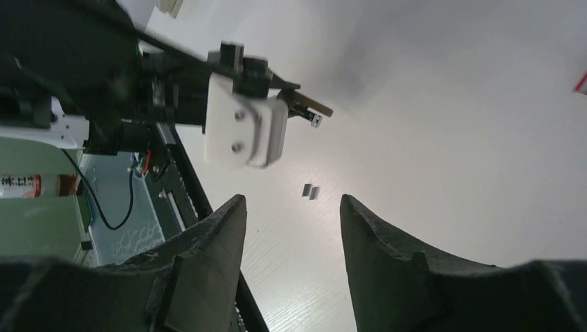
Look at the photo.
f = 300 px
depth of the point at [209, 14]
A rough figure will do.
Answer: ~21 in.
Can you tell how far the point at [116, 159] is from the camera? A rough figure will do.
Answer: ~30 in.
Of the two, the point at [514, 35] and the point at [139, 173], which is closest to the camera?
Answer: The point at [514, 35].
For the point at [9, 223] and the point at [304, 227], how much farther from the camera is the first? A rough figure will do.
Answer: ~42 in.
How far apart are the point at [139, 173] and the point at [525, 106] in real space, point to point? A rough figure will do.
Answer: ~27 in.
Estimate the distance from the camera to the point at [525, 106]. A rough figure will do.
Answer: ~9 in.
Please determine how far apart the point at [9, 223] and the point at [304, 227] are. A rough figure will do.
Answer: ~69 in.
